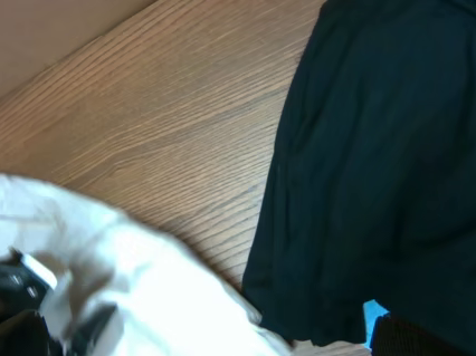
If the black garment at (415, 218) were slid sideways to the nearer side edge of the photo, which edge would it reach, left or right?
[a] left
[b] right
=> b
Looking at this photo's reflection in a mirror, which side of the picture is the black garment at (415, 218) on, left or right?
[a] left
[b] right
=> a
